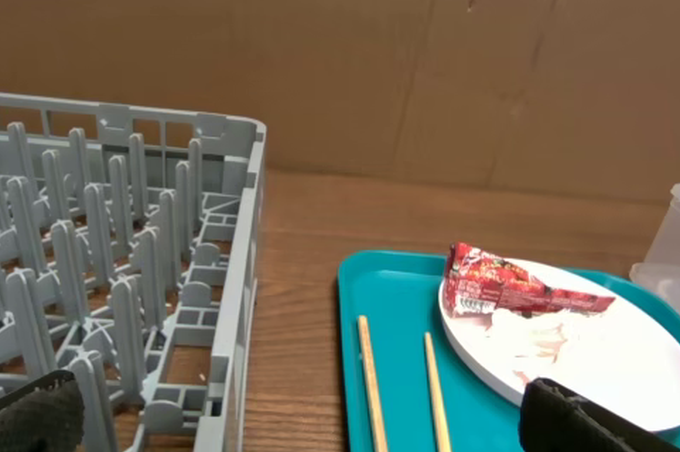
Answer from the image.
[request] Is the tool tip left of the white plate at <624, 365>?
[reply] Yep
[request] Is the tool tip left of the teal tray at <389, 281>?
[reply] Yep
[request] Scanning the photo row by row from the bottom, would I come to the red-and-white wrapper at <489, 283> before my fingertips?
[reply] Nope
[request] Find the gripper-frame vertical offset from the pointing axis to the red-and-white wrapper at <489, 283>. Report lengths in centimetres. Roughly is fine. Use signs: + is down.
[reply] 13
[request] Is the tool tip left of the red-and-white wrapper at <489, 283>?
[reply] Yep
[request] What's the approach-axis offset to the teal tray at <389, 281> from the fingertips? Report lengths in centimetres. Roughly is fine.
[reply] 29
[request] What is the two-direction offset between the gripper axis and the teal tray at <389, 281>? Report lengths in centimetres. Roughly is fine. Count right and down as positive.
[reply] (8, 15)
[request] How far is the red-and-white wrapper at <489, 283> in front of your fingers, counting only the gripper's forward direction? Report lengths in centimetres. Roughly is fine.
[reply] 25
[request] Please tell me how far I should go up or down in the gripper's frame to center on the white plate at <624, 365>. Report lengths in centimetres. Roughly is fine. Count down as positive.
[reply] 17
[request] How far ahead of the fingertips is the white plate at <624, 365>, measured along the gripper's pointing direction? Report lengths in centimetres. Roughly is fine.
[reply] 20
